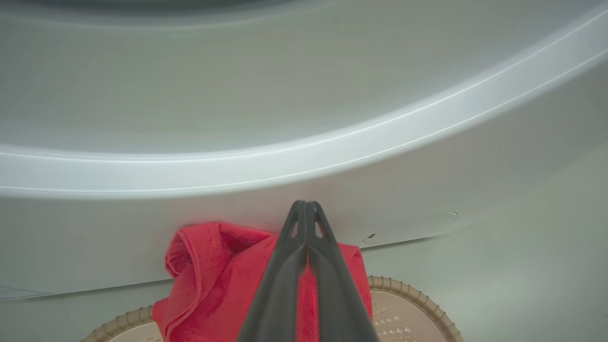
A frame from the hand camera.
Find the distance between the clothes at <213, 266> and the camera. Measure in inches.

5.3

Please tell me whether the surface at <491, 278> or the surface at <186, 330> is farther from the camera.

surface at <491, 278>

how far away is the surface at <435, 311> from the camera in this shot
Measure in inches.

6.6

